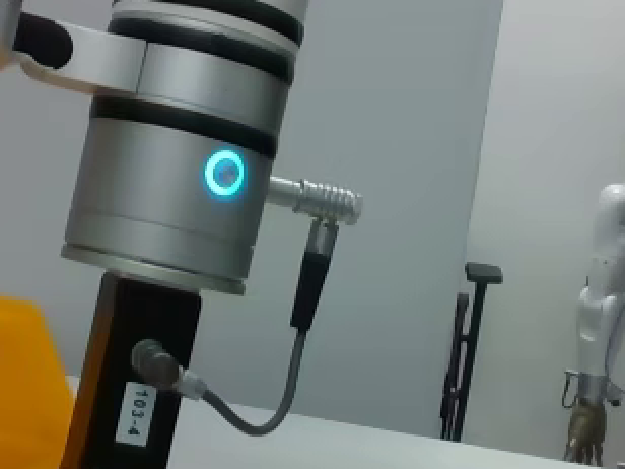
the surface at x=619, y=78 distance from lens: 250.5 cm
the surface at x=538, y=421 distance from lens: 260.7 cm
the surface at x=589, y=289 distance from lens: 235.6 cm
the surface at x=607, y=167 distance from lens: 252.1 cm
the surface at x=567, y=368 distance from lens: 256.0 cm
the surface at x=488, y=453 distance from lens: 82.6 cm
